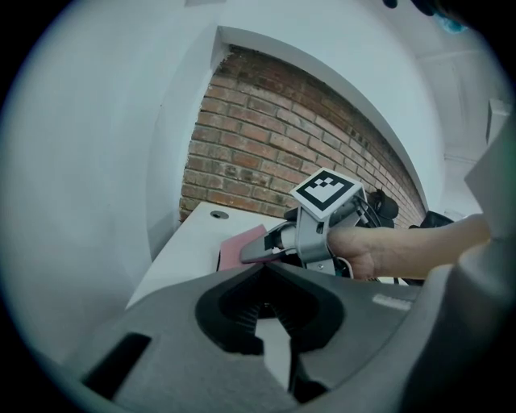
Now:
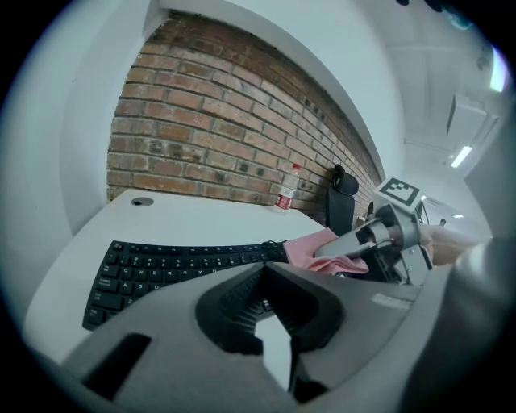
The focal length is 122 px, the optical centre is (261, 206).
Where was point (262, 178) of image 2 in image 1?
hidden
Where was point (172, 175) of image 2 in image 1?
[242, 194]
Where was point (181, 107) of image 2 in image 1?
[252, 140]
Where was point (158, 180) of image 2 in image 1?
[229, 197]
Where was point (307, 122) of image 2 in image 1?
[353, 151]
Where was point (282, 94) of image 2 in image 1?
[332, 127]
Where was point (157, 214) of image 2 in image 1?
[236, 227]
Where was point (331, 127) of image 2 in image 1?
[374, 153]
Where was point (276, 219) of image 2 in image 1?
hidden
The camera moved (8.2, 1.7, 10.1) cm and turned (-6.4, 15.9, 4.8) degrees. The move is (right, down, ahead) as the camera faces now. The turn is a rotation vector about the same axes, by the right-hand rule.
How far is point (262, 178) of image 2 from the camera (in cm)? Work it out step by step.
Same point in image 1: hidden, so can't triangulate
Depth ≈ 53.8 cm
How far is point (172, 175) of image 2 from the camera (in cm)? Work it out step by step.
Same point in image 1: (242, 194)
Lens distortion: too large to triangulate
Depth ≈ 36.3 cm
